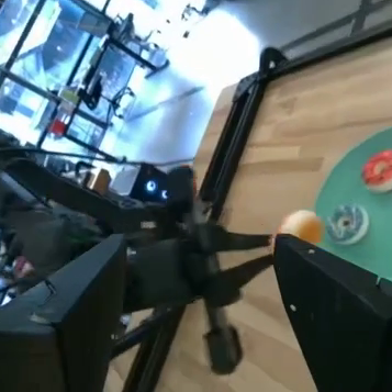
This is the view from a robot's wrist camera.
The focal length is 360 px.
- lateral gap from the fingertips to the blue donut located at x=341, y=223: right 18.5 cm
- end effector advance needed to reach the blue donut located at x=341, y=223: 27.9 cm
